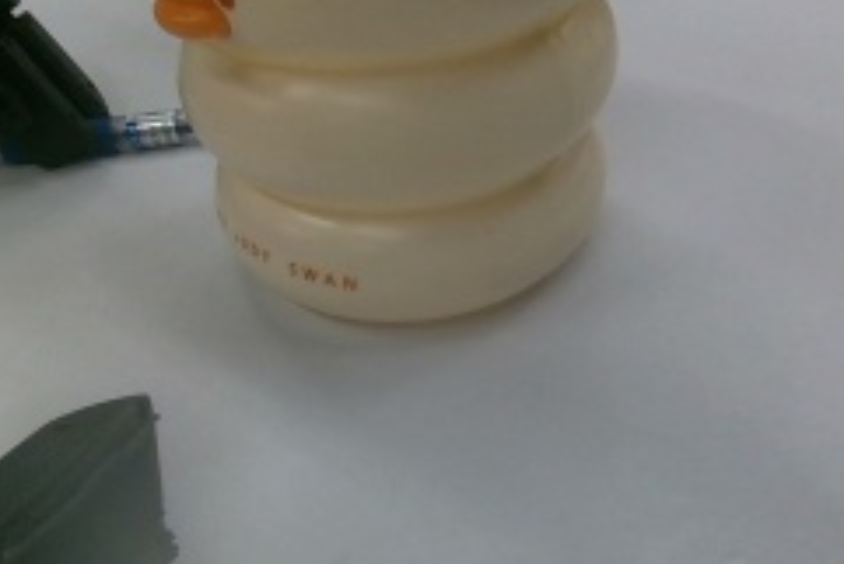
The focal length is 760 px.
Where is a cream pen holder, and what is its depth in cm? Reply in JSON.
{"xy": [407, 138], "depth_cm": 14.6}
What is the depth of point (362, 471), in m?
0.16
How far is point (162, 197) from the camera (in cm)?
23.7
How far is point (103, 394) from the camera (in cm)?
18.0
